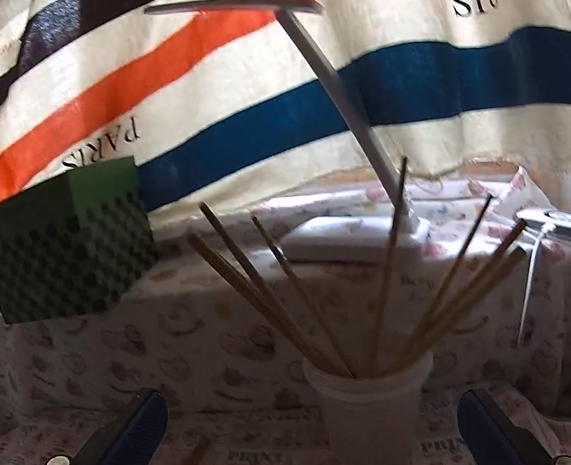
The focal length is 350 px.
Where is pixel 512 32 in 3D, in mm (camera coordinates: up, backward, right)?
(172, -201, 173)

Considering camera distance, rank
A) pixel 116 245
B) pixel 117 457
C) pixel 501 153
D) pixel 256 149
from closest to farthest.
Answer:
pixel 117 457 < pixel 501 153 < pixel 116 245 < pixel 256 149

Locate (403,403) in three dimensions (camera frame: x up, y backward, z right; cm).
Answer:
(-11.4, -20.5, 8.0)

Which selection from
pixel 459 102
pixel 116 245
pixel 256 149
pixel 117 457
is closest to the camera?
pixel 117 457

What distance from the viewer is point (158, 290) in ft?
1.018

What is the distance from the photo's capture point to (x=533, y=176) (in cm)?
35.5

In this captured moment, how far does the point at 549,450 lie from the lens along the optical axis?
0.175 m

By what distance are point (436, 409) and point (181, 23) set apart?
509mm

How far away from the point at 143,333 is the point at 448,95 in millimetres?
341

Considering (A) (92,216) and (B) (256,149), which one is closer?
(A) (92,216)

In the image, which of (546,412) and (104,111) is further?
(104,111)

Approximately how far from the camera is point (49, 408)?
0.347m

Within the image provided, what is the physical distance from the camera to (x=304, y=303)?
285 millimetres

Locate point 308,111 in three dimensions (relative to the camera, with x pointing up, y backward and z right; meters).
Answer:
(0.127, -0.349, 0.022)

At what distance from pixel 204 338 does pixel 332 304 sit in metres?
0.123

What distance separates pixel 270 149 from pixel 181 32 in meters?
0.191

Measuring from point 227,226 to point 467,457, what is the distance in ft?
1.120

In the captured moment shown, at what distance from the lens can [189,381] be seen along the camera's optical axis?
31.9 centimetres

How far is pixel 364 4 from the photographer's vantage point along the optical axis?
0.226 m

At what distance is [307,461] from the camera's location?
0.815ft

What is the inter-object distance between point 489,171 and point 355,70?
234 mm

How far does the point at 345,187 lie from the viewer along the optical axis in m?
0.383

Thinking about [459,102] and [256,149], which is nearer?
[459,102]
